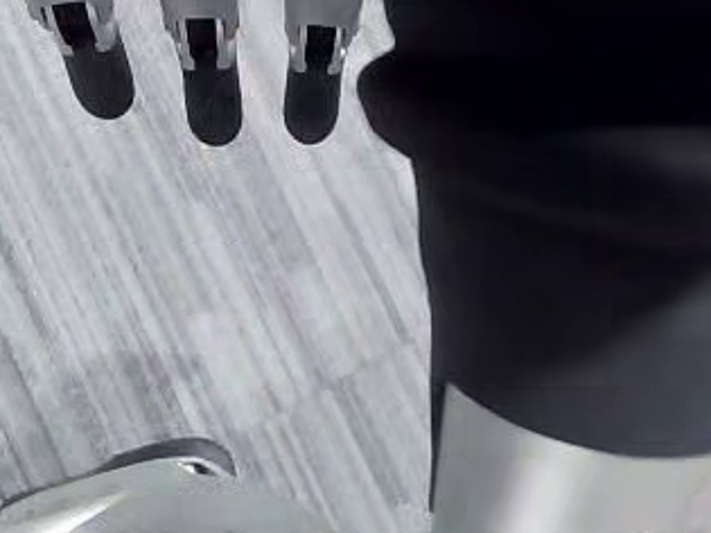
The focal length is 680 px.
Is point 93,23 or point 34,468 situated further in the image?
point 34,468

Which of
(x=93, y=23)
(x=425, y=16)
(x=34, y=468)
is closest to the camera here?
(x=425, y=16)

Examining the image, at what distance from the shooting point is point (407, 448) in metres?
0.61

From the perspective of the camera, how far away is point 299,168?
0.62m

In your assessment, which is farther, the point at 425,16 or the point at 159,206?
the point at 159,206

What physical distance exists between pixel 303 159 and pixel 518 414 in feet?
1.83

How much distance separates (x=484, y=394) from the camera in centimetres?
8.0

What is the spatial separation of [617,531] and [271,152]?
1.813 feet

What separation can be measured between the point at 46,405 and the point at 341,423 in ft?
0.77

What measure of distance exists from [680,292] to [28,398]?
0.53m

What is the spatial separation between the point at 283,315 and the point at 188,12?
1.472ft

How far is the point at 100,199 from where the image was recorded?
0.55 m

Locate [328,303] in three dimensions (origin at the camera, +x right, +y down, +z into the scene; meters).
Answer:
(-0.025, 0.032, 0.605)

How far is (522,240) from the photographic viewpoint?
0.221 feet

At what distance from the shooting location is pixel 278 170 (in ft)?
2.00

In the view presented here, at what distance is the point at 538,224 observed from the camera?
0.07 m

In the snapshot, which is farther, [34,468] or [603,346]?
[34,468]

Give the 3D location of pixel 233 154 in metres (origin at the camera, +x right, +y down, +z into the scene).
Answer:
(-0.108, -0.099, 0.594)

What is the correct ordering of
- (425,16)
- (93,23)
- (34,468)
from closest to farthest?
(425,16) → (93,23) → (34,468)

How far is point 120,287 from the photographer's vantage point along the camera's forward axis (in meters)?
0.54

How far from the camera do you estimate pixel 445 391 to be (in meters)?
0.09

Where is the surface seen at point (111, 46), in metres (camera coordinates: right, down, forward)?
(-0.056, -0.051, 0.154)

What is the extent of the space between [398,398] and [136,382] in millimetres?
225
